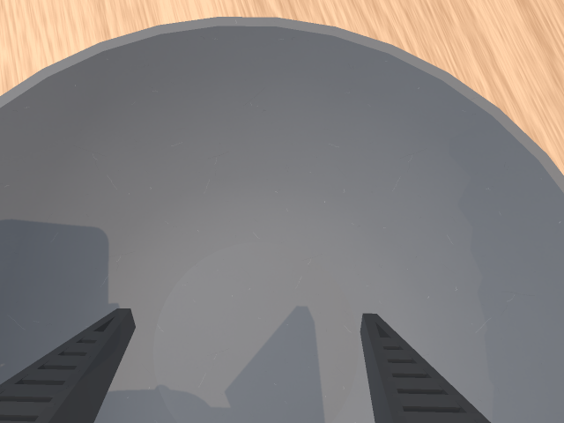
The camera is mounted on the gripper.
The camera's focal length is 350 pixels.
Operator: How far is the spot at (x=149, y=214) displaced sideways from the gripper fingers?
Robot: Left: 4.1 cm
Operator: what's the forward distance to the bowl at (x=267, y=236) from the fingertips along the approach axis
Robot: 4.3 cm
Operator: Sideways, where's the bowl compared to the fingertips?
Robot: Right: 0.3 cm
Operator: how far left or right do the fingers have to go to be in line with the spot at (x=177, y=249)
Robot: Left: 3.2 cm
